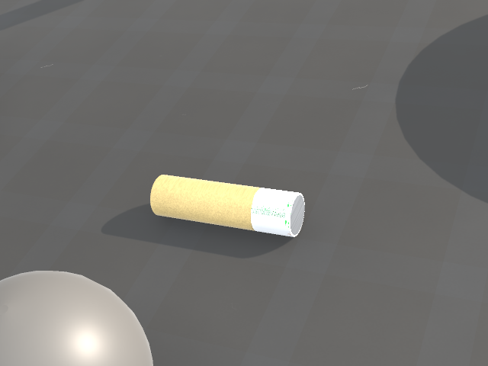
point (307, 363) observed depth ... 10 inches
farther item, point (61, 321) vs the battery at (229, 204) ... The battery at (229, 204)
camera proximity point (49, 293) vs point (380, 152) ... Point (49, 293)
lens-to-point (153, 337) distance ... 11 inches
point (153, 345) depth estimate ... 10 inches
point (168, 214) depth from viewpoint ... 12 inches
